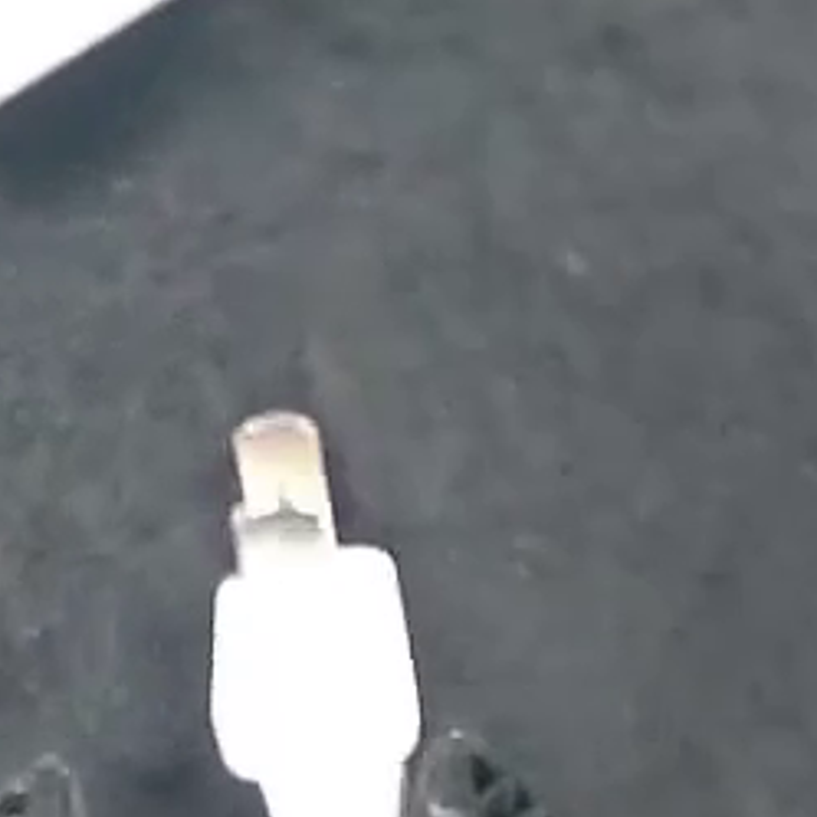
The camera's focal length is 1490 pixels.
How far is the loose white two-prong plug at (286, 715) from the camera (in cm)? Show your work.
Real size ≈ 1.7 cm
Opposite edges: (211, 716), (418, 714)
Size in pixels = √((418 - 211)² + (716 - 714)²) = 207 px
Distance = focal length × real size / size in pixels = 1490 × 1.7 / 207 = 12.2 cm
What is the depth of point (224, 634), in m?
0.121
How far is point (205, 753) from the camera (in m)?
0.128
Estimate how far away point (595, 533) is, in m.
0.125
